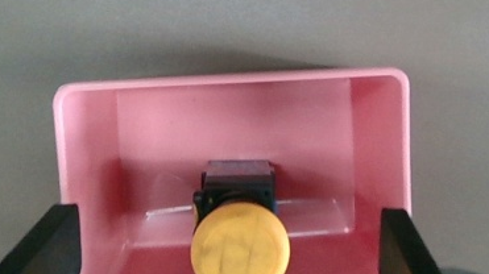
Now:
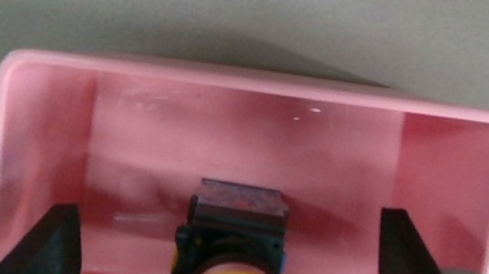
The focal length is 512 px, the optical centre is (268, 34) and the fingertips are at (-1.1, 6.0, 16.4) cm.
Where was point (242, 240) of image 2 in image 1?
[240, 192]
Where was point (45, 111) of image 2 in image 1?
[86, 125]
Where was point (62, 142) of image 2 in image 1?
[101, 147]
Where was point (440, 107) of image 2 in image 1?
[360, 70]
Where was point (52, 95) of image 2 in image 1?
[89, 113]
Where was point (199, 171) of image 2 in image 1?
[205, 156]
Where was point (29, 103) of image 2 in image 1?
[76, 120]
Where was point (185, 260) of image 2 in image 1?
[202, 213]
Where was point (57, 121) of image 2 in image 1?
[95, 132]
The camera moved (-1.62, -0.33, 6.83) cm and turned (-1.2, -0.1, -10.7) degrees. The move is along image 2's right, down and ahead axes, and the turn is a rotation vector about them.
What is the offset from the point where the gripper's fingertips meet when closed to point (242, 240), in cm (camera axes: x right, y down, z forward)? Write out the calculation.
Same point in image 1: (240, 192)
Lens distortion: small
With the camera's turn undone = (240, 192) rotated by (1.2, 0.1, 10.7) degrees = (213, 173)
Shift in y = 173 - 240 = -67 px
Pixels from centre = 173 - 34 = 139 px
Depth = (focal length × move down - pixels from centre × move ahead) / shift = (512 × (-0.33) - 139 × 6.83) / (-67) = (-168.96 - 949.37) / (-67) = -1118.33 / (-67) = 16.7 cm
Right of the camera = (x - centre x) × depth / focal length = (242 - 268) × 16.7 / 512 = -0.8 cm
Down from the camera = (y - centre y) × depth / focal length = (240 - 34) × 16.7 / 512 = 6.7 cm
From the fingertips = (right, down, depth) - fingertips = (-0.8, 6.7, 16.7) - (-1.1, 6.0, 16.4) = (0.3, 0.7, 0.3) cm
Between the fingers? yes
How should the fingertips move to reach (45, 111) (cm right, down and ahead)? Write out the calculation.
Same point in image 1: (86, 125)
Lens distortion: small
With the camera's turn undone = (86, 125) rotated by (1.2, 0.1, 10.7) degrees = (75, 79)
Shift in y = 79 - 111 = -32 px
Pixels from centre = 79 - 34 = 45 px
Depth = (focal length × move down - pixels from centre × move ahead) / shift = (512 × (-0.33) - 45 × 6.83) / (-32) = (-168.96 - 307.35) / (-32) = -476.31 / (-32) = 14.9 cm
Right of the camera = (x - centre x) × depth / focal length = (45 - 268) × 14.9 / 512 = -6.5 cm
Down from the camera = (y - centre y) × depth / focal length = (111 - 34) × 14.9 / 512 = 2.2 cm
From the fingertips = (right, down, depth) - fingertips = (-6.5, 2.2, 14.9) - (-1.1, 6.0, 16.4) = (-5.4, -3.8, -1.5) cm
Between the fingers? no
